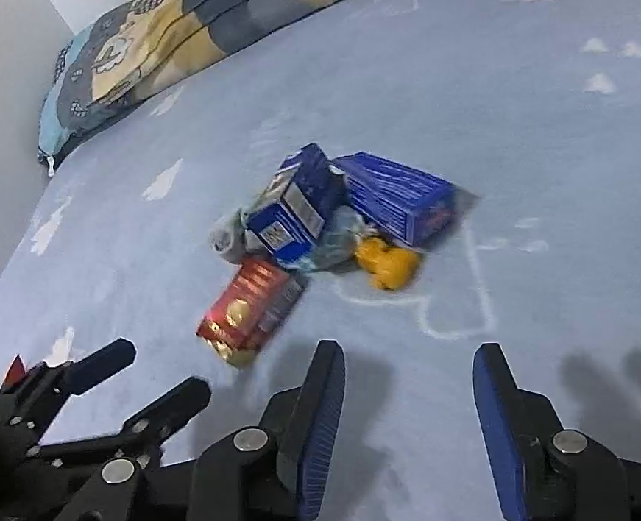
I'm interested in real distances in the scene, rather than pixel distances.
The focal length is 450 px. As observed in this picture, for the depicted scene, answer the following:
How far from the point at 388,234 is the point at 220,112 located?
0.457 m

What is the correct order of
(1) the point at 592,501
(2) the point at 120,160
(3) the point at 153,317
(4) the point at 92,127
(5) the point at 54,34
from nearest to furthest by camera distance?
(1) the point at 592,501, (3) the point at 153,317, (2) the point at 120,160, (4) the point at 92,127, (5) the point at 54,34

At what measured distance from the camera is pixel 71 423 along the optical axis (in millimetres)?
423

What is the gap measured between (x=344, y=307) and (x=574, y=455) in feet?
0.882

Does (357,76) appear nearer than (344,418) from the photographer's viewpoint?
No

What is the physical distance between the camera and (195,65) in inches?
34.15

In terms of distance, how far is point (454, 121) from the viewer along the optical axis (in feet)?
1.300

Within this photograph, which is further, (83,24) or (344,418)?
(83,24)

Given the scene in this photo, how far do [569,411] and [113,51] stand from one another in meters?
1.066

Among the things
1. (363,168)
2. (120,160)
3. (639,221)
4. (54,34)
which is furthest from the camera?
(54,34)

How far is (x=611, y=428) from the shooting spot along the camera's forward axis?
194 mm

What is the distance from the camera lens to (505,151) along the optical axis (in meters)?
0.344

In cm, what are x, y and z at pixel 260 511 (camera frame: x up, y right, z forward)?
(-4.4, -1.2, 7.1)

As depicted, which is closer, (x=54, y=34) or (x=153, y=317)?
(x=153, y=317)

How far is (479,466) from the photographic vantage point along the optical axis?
22.3 centimetres

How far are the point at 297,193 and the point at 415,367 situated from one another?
0.142 meters

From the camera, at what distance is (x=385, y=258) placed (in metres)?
0.316

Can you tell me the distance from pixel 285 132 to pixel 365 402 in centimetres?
35.7

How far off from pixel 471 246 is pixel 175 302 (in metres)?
0.290

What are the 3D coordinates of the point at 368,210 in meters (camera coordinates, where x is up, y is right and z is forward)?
(0.037, 0.035, 0.334)

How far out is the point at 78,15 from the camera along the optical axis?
3.715ft

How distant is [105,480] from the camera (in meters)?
0.073

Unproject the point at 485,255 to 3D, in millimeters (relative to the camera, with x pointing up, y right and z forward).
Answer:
(3, 113, 298)
